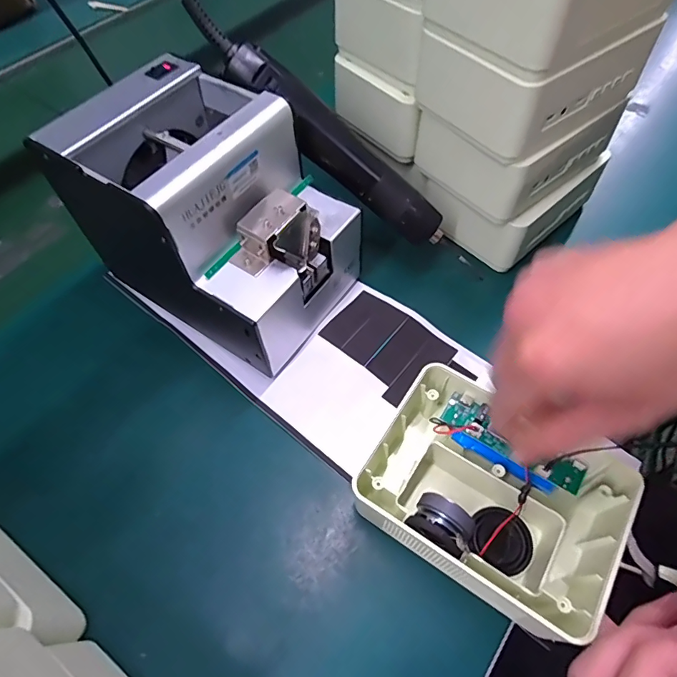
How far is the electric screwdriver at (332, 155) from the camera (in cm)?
36.1
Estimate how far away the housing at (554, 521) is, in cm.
28.5
